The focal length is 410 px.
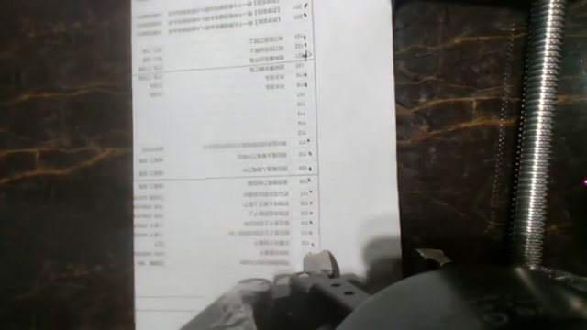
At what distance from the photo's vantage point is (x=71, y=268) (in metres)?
0.25

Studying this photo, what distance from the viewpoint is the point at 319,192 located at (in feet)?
0.74

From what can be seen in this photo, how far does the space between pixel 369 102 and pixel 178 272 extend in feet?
0.47

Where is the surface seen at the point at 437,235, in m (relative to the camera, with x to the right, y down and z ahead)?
(0.076, 0.037, 0.228)

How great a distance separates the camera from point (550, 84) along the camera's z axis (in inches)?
8.22

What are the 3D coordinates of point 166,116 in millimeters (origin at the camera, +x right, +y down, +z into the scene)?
(-77, -30, 242)

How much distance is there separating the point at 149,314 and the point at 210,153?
0.10 meters

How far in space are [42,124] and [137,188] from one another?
0.238 feet

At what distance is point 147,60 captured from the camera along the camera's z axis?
0.25 m

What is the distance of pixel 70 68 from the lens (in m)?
0.25

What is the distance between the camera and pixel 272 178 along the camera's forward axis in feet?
0.75

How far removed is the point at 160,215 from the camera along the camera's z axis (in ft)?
0.79

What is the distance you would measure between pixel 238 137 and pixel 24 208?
0.14 m

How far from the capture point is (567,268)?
0.720ft

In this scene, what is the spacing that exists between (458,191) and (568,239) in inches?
2.41

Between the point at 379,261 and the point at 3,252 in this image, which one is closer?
the point at 379,261

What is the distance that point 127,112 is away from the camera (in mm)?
248

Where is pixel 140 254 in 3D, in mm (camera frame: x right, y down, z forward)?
(-92, 50, 242)

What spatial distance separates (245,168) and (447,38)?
133mm

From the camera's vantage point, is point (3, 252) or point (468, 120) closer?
point (468, 120)
